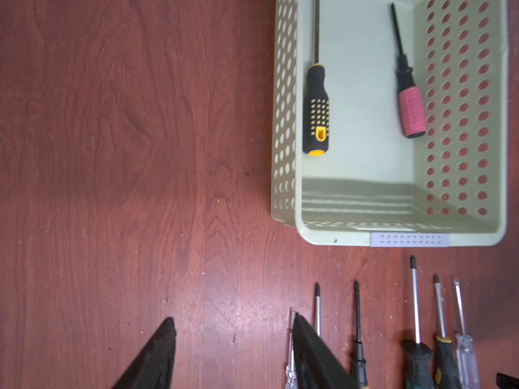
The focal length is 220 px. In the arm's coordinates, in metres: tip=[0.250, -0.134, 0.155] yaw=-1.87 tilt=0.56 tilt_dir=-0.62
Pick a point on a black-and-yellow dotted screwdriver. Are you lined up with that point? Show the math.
Black-and-yellow dotted screwdriver: pixel (315, 100)
Going straight down, the gripper lands at: (211, 254)
Offset right in the image ~ 0.108 m
Offset up in the image ~ 0.154 m
Image right, in the arm's axes = (cos(yaw), sin(yaw)) = (cos(-1.87), sin(-1.87)) = (-0.295, -0.956)
Image up, in the arm's axes = (-sin(yaw), cos(yaw)) = (0.956, -0.295)
Move = offset right * image right + offset up * image up = 0.108 * (-0.295, -0.956) + 0.154 * (0.956, -0.295) = (0.115, -0.149) m
Goal = tip + move = (0.250, -0.134) + (0.115, -0.149) = (0.365, -0.283) m
Length of the move = sqrt(0.115**2 + (-0.149)**2) = 0.188 m
Lined up (within 0.02 m)? 0.188 >= 0.02, so no
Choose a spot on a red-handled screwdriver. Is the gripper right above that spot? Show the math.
Red-handled screwdriver: pixel (410, 100)
Going straight down, the gripper lands at: (211, 254)
Offset right in the image ~ 0.239 m
Offset up in the image ~ 0.168 m
Image right, in the arm's axes = (cos(yaw), sin(yaw)) = (cos(-1.87), sin(-1.87)) = (-0.295, -0.956)
Image up, in the arm's axes = (-sin(yaw), cos(yaw)) = (0.956, -0.295)
Move = offset right * image right + offset up * image up = 0.239 * (-0.295, -0.956) + 0.168 * (0.956, -0.295) = (0.090, -0.278) m
Goal = tip + move = (0.250, -0.134) + (0.090, -0.278) = (0.340, -0.412) m
Length of the move = sqrt(0.090**2 + (-0.278)**2) = 0.292 m
Lined up (within 0.02 m)? 0.292 >= 0.02, so no
